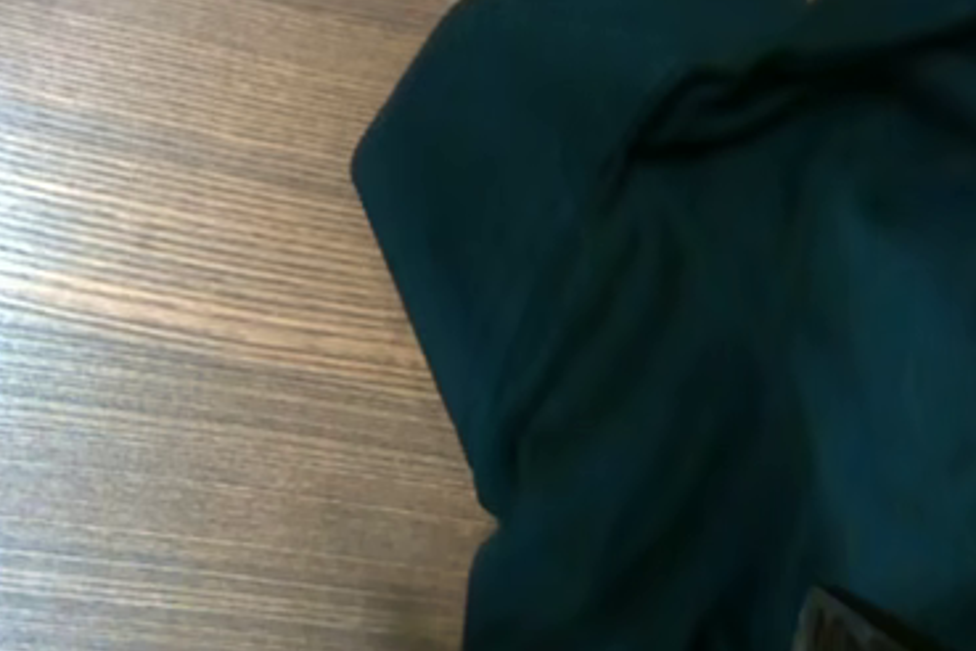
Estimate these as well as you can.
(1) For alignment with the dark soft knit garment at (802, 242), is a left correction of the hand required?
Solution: No
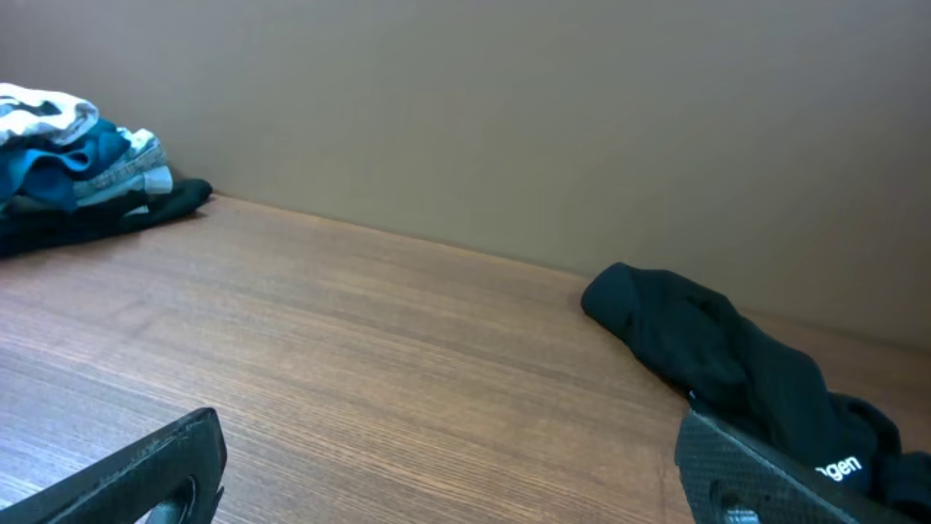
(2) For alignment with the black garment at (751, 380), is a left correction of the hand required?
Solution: No
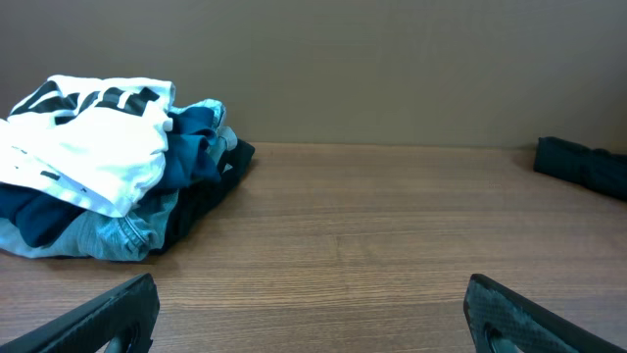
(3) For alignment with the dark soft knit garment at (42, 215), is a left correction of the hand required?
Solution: Yes
